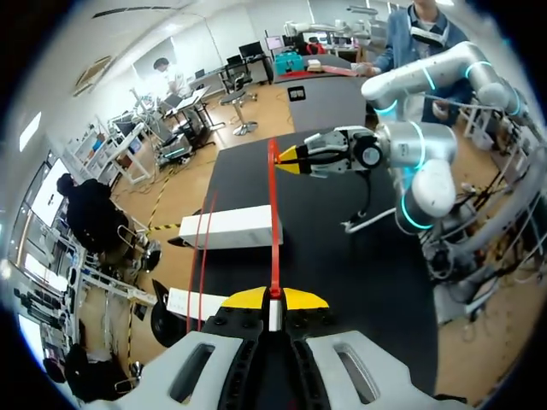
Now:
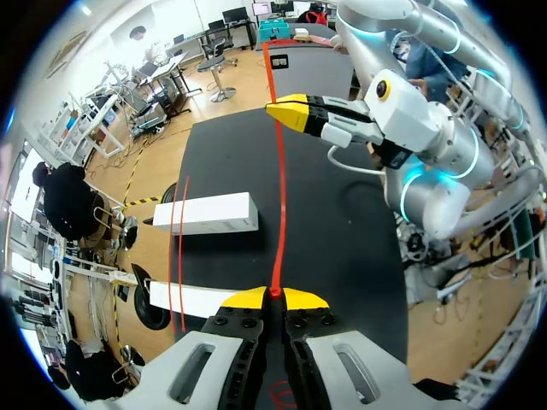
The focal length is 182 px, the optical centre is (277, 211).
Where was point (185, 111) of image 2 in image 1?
[210, 144]
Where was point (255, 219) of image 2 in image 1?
[280, 232]
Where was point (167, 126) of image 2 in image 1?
[192, 158]
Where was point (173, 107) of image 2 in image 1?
[198, 139]
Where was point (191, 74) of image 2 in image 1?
[213, 108]
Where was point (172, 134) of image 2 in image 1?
[197, 165]
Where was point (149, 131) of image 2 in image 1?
[174, 161]
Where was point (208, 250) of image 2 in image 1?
[233, 264]
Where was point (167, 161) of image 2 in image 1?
[192, 190]
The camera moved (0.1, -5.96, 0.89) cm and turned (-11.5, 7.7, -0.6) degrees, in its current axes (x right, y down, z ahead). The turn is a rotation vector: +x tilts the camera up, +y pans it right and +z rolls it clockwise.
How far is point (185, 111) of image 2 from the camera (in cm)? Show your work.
Match in image 1: (210, 144)
Lens distortion: too large to triangulate
Depth by eye ~ 203.8 cm
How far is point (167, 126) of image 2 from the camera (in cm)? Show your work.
Match in image 1: (192, 158)
Lens distortion: too large to triangulate
Depth by eye ~ 196.6 cm
